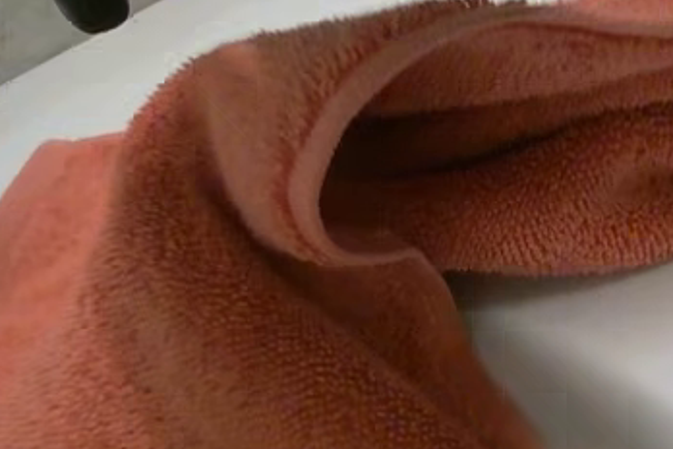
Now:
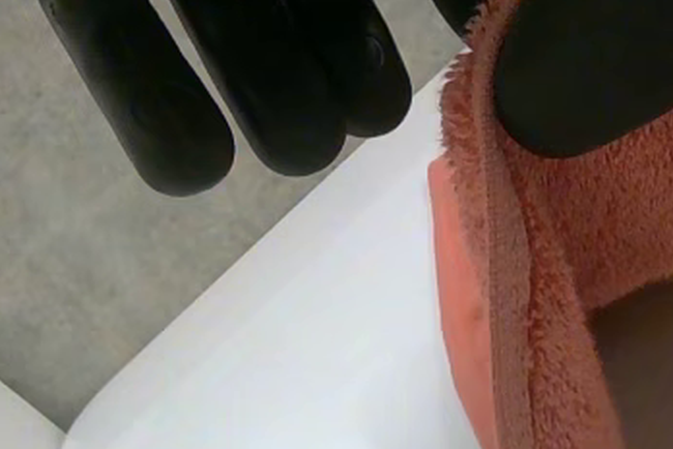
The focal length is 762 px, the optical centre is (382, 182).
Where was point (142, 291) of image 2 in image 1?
out of view
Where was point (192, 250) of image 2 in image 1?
out of view
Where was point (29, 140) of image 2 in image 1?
out of view
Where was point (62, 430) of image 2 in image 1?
out of view
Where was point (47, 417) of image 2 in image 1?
out of view
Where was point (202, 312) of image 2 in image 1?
out of view
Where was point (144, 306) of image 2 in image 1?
out of view
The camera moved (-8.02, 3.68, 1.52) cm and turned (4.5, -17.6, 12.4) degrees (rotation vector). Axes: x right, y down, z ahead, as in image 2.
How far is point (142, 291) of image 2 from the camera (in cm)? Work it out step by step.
Match in image 1: out of view, so can't triangulate
Estimated depth ≈ 67.9 cm
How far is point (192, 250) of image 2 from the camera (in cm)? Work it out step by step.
Match in image 1: out of view, so can't triangulate
Estimated depth ≈ 68.3 cm
